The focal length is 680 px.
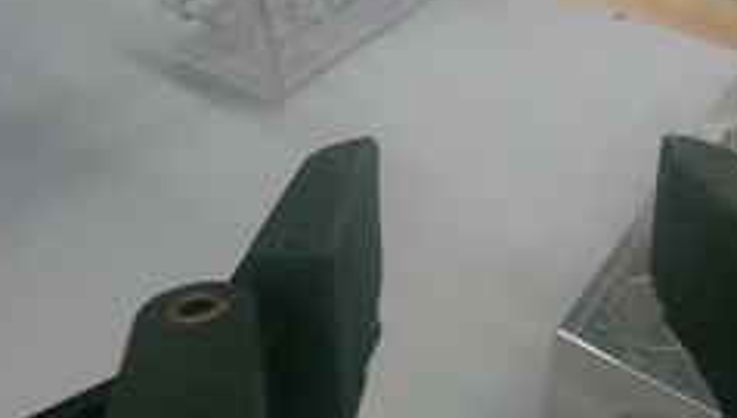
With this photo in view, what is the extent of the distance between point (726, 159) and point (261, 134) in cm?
25.2

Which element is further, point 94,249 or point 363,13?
point 363,13

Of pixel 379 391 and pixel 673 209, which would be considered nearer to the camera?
pixel 673 209

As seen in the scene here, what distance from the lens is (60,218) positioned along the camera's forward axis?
0.291 metres

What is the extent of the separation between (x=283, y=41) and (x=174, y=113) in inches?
2.51

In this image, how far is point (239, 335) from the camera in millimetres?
70

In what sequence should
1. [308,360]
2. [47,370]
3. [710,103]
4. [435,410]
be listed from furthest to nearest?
[710,103]
[47,370]
[435,410]
[308,360]

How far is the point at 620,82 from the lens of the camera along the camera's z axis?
12.85 inches

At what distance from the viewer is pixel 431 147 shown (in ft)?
0.993

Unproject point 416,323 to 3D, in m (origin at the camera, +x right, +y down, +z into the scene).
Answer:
(0.017, 0.040, 0.235)

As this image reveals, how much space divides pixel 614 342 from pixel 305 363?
8.3 cm

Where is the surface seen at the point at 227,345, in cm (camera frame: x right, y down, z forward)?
(-1.3, 1.3, 6.8)

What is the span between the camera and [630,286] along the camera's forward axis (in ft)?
0.485

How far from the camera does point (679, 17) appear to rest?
0.406m

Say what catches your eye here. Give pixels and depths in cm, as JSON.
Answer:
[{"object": "metal rack", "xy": [658, 410], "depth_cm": 13.4}]

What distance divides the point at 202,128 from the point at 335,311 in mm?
262

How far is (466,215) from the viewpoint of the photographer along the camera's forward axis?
0.270 m

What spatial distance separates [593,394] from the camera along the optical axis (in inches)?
5.75
